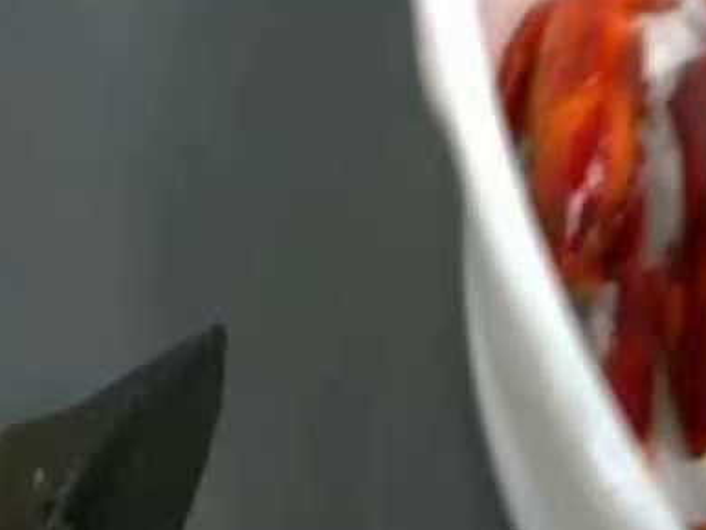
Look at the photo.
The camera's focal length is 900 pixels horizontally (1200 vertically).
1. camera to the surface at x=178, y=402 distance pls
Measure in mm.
120 mm
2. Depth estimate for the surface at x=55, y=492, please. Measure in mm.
94 mm
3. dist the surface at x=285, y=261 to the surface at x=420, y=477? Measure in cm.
5.2 cm
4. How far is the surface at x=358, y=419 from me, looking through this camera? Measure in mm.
208 mm
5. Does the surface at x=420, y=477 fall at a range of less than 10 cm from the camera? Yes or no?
no
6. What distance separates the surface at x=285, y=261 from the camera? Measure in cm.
22.1 cm
